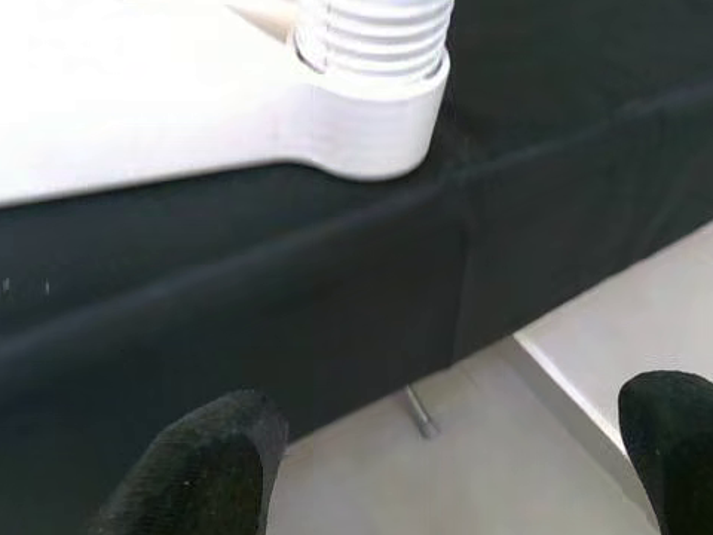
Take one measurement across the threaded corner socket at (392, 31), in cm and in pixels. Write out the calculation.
True span ≈ 5.1 cm
Edge pixels: (293, 31), (446, 31)
Span in pixels = 446 - 293 = 153 px
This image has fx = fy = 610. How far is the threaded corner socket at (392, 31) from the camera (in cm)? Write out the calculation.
Depth = focal length * true span / span in pixels = 610 * 5.1 / 153 = 20.3 cm
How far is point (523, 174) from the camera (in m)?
0.273
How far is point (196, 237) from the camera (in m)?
0.213
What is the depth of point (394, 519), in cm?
86.9
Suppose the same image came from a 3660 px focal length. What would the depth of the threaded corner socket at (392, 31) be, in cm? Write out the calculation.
Depth = focal length * true span / span in pixels = 3660 * 5.1 / 153 = 122.0 cm
